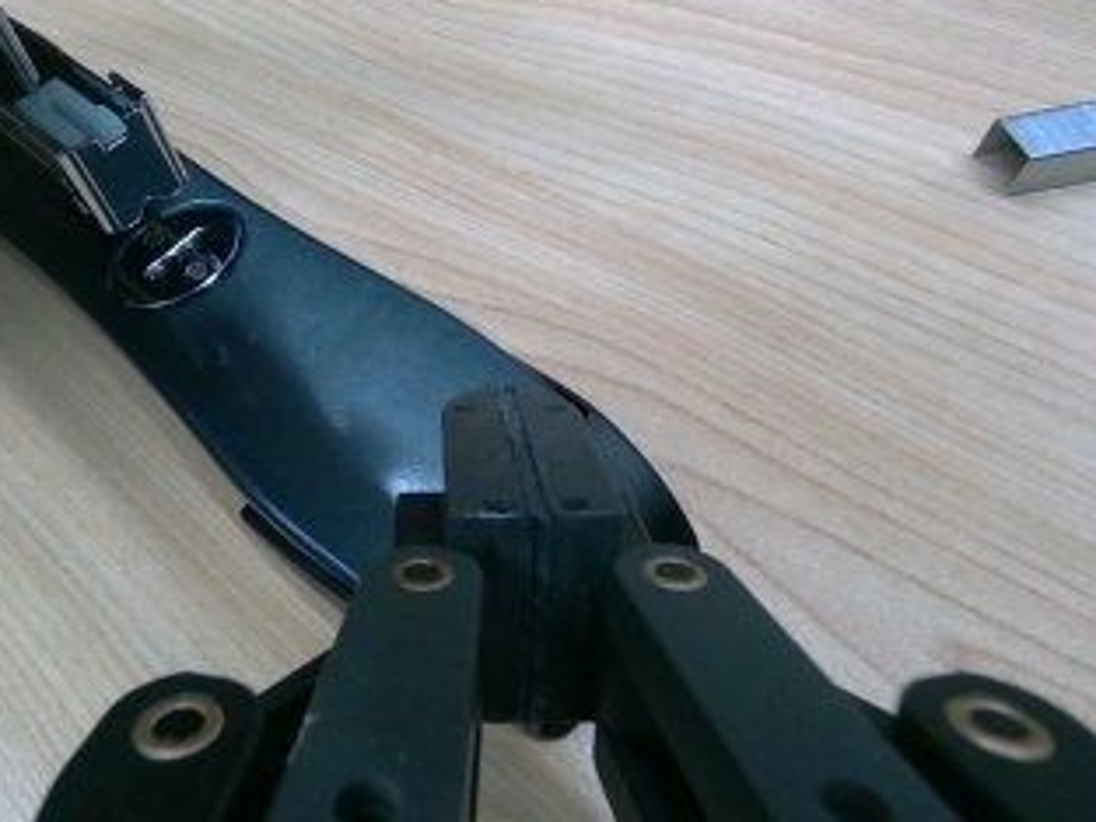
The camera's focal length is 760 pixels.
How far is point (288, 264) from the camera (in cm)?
14.5
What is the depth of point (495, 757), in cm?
10.8
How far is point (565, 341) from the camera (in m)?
0.146
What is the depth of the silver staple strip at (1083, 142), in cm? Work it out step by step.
Physical size ≈ 1.4 cm
Edge pixels: (1077, 107), (1090, 179)
Apparent size = sqrt((1090 - 1077)^2 + (179 - 107)^2) = 73 px
Distance = focal length * physical size / apparent size = 760 * 1.4 / 73 = 14.6 cm
